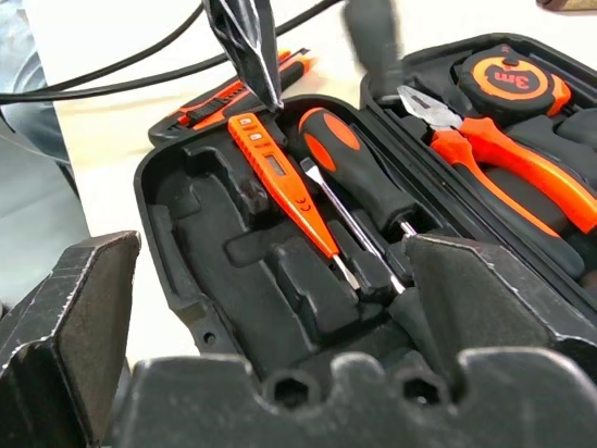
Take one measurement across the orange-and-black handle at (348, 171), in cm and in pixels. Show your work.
Actual size ~ 2.3 cm
Edge pixels: (337, 181), (370, 153)
Size in pixels = sqrt((370 - 337)**2 + (181 - 153)**2) = 43 px
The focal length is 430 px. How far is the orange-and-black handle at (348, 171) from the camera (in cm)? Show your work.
Distance = focal length * actual size / size in pixels = 430 * 2.3 / 43 = 23.0 cm
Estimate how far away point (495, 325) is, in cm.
6.8
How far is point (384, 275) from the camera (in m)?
0.198
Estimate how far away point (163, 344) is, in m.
0.202
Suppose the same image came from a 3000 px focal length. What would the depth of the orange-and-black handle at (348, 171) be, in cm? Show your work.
Distance = focal length * actual size / size in pixels = 3000 * 2.3 / 43 = 160.5 cm
